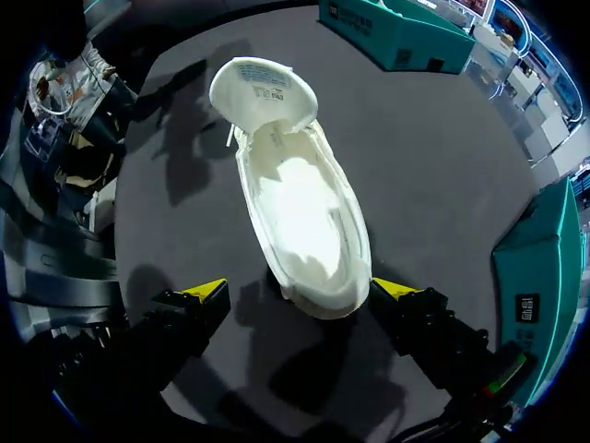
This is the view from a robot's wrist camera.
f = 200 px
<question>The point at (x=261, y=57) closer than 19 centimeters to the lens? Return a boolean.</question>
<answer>False</answer>
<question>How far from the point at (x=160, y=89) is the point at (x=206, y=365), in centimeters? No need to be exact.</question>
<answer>63 centimeters</answer>
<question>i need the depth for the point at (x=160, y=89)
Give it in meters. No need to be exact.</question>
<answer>0.35 meters</answer>
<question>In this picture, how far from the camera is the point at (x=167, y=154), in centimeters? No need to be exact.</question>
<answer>28 centimeters</answer>
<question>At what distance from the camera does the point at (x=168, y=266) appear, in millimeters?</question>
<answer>225 millimeters</answer>
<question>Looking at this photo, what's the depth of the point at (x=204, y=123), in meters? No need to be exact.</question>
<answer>0.29 meters</answer>
